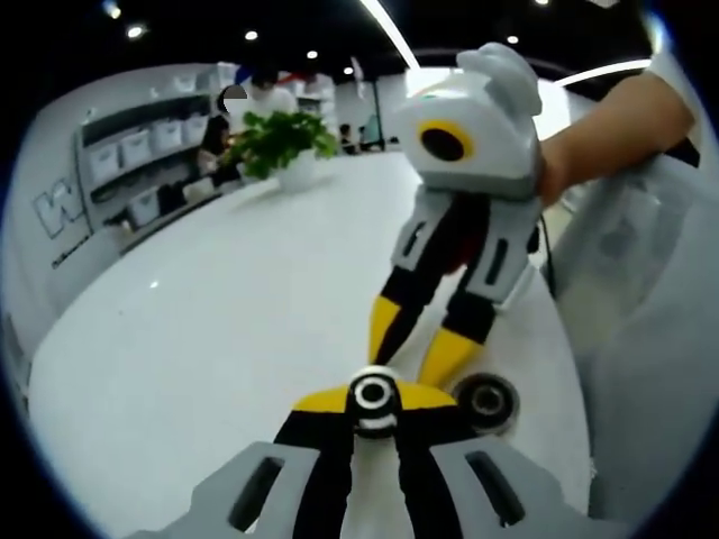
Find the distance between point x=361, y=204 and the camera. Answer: 48.1 cm
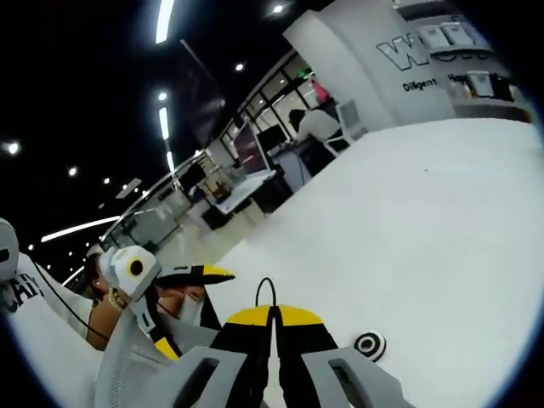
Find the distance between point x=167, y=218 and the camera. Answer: 428.0 cm
